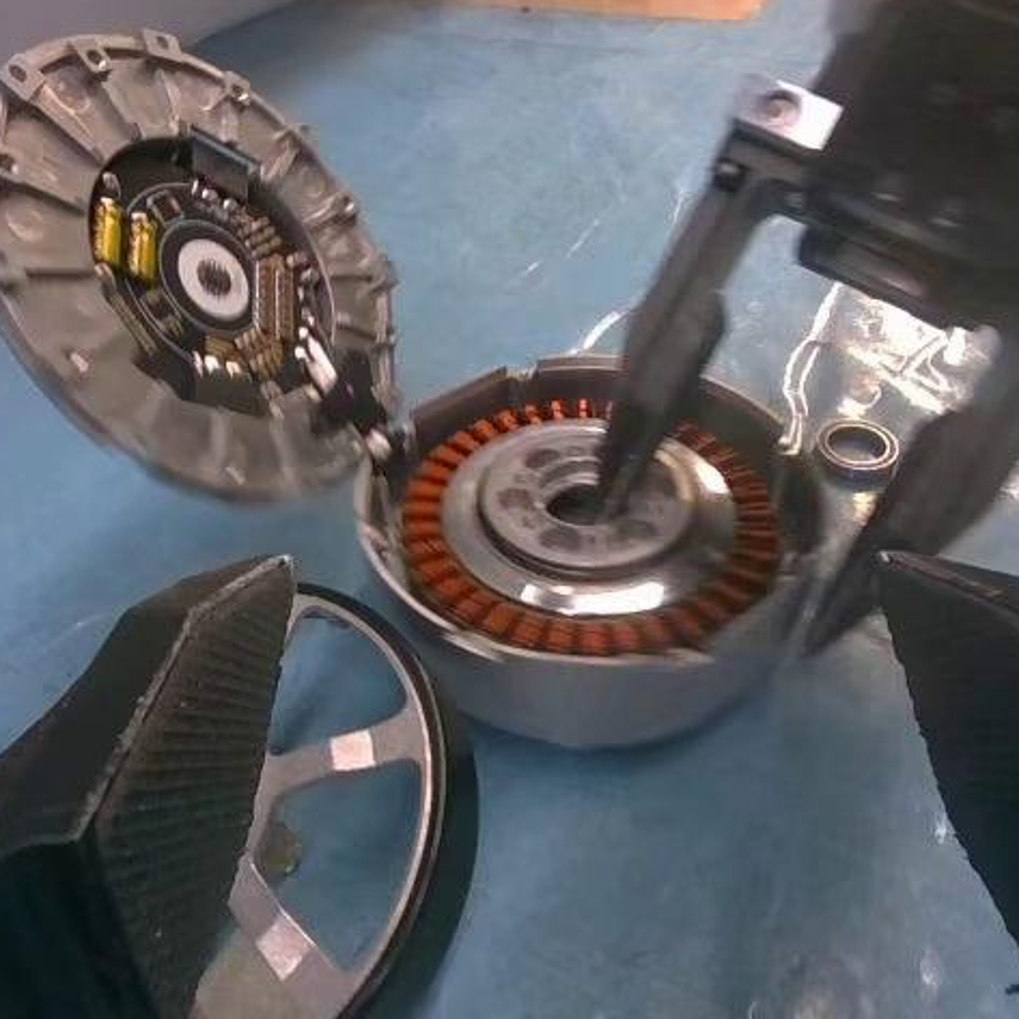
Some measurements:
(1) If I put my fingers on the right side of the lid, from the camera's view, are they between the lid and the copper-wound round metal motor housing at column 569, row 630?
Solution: yes
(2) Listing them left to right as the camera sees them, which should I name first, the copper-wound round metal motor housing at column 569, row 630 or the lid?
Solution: the lid
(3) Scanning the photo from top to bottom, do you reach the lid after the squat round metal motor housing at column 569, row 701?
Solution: no
